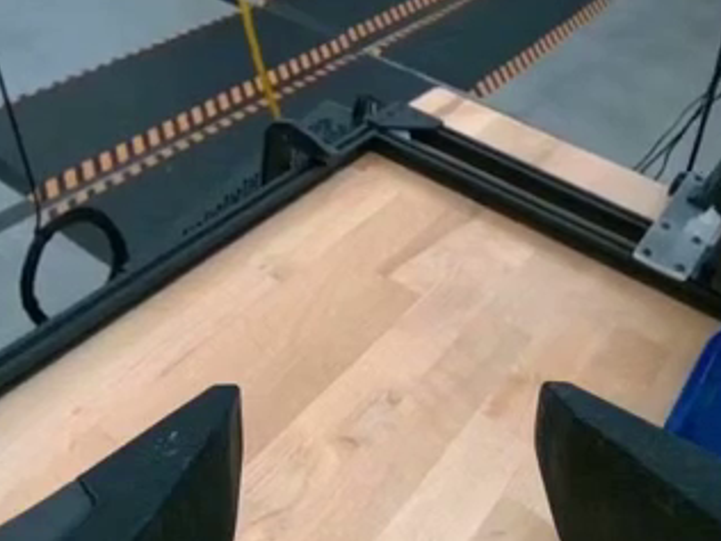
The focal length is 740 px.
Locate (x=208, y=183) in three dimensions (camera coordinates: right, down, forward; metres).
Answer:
(-0.435, -0.246, 2.096)

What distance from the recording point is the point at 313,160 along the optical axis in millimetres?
713

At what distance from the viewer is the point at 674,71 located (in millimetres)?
3109

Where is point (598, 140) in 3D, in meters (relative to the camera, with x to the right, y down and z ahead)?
(0.816, -0.446, 2.597)

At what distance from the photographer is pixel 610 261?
678 mm

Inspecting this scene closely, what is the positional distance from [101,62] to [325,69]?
0.79 metres

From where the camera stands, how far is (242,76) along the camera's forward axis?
260.7 cm

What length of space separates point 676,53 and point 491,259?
3007 mm

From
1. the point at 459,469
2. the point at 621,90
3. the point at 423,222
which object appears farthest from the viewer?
the point at 621,90

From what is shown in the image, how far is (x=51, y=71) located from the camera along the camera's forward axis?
97.17 inches

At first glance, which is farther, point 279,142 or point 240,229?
point 279,142

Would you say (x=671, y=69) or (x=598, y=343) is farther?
(x=671, y=69)

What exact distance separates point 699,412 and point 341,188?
1.187 feet

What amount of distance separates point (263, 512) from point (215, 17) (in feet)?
9.18

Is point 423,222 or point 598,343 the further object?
point 423,222

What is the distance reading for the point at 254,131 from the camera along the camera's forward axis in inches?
92.17

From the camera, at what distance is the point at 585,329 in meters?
0.61

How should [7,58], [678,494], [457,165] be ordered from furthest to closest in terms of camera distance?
[7,58] > [457,165] > [678,494]

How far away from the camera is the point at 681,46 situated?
10.835ft

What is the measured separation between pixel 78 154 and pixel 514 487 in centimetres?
193.5

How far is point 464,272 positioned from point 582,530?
1.835 ft

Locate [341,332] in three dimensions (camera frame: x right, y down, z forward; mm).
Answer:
(-16, 48, 572)

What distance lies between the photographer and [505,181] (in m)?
0.75
